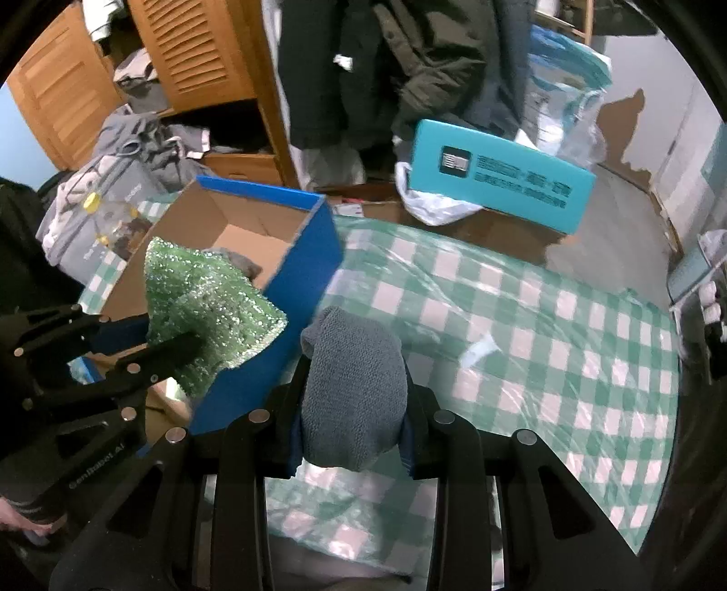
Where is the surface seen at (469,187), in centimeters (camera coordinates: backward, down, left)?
(-43.6, -18.8, -20.6)

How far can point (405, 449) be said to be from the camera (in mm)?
74

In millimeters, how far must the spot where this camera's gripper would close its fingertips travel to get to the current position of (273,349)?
155

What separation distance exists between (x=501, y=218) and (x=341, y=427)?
516mm

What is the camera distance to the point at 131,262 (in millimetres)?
280

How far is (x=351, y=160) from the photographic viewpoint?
77.5 centimetres

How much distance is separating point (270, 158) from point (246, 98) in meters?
0.215

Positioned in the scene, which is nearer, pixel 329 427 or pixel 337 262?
pixel 329 427

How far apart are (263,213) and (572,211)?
1.719 feet

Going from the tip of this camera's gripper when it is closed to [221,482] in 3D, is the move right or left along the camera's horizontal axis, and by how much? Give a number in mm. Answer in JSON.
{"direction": "left", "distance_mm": 31}

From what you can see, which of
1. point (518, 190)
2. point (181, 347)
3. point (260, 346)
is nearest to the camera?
point (181, 347)

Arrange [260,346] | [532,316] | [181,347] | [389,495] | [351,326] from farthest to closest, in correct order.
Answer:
[532,316]
[389,495]
[260,346]
[181,347]
[351,326]

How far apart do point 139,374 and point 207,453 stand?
66mm

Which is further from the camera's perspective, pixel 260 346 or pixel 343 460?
pixel 260 346

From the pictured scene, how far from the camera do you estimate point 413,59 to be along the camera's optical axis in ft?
1.268

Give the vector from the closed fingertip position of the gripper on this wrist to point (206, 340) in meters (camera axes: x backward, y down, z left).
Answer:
(-0.019, -0.009, 0.087)

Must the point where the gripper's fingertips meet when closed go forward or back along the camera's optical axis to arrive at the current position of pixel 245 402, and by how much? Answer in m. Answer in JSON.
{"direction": "forward", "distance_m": 0.112}

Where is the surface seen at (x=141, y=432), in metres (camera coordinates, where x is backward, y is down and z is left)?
(-0.076, 0.054, 0.082)

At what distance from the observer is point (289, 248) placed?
233mm

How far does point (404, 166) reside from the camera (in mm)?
484

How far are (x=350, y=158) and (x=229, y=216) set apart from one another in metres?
0.506

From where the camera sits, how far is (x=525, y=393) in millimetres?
268

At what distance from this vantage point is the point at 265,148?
3.285 feet

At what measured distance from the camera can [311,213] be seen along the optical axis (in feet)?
0.810

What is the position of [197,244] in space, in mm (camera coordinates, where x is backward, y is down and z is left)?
(-379, -76, 237)

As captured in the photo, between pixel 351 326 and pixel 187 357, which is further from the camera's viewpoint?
pixel 187 357

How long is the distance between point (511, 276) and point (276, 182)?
767mm
